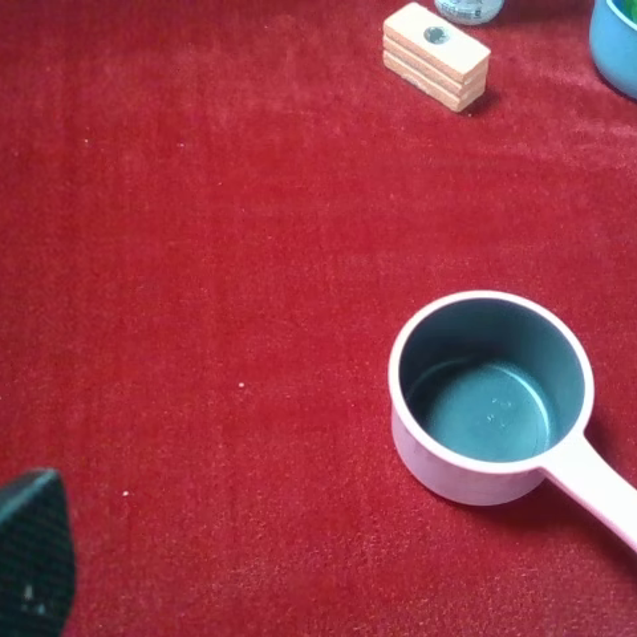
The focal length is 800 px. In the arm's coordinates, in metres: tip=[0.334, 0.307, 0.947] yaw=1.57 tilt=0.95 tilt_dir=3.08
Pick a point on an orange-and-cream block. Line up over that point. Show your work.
Orange-and-cream block: pixel (437, 53)
Going straight down, the gripper lands: below the image
Offset right in the image: about 0.051 m
Offset up in the image: about 0.351 m
Image right, in the arm's axes = (cos(yaw), sin(yaw)) = (cos(1.57), sin(1.57)) = (0.001, 1.000)
Image up, in the arm's axes = (-sin(yaw), cos(yaw)) = (-1.000, 0.001)
Move = offset right * image right + offset up * image up = 0.051 * (0.001, 1.000) + 0.351 * (-1.000, 0.001) = (-0.351, 0.051) m
Target = tip + move = (0.334, 0.307) + (-0.351, 0.051) = (-0.017, 0.358) m
Length of the move = sqrt((-0.351)^2 + 0.051^2) = 0.355 m
Already lined up (within 0.02 m)? 0.355 >= 0.02, so no
